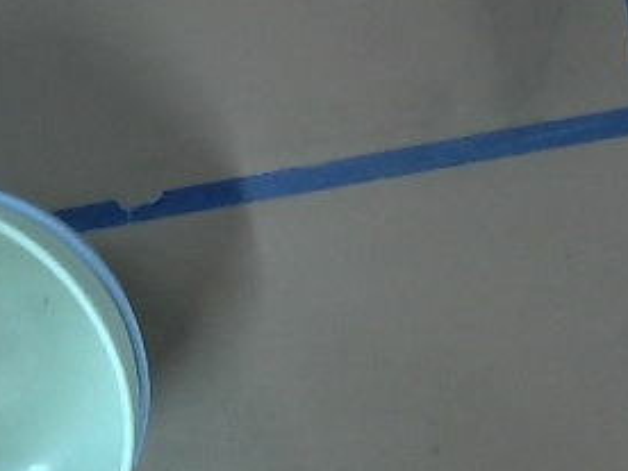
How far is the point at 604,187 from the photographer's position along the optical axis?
379 mm

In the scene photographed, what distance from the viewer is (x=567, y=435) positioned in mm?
399

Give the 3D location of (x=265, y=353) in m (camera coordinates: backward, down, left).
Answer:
(-0.388, 0.043, 0.018)

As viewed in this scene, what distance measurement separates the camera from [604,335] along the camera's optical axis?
0.39 m

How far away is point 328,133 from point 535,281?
92mm

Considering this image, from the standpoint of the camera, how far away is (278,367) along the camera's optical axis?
1.277 ft

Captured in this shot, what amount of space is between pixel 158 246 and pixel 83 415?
0.211 ft

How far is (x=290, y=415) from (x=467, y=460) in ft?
0.22

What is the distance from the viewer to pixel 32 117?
36.6 centimetres

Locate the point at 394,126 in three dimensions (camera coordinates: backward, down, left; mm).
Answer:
(-371, -38, -28)

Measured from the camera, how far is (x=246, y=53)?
0.36 m

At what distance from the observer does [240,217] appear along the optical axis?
376mm

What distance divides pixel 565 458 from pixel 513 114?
0.13m

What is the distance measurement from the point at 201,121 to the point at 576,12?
0.440 ft

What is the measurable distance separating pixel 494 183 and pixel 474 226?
0.02 metres

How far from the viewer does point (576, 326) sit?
39.0 cm

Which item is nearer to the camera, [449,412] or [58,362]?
[58,362]

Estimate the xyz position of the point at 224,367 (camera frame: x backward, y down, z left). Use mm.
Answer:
(-389, 48, 33)

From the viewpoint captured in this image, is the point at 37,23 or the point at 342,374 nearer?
the point at 37,23

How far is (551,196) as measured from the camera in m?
0.38
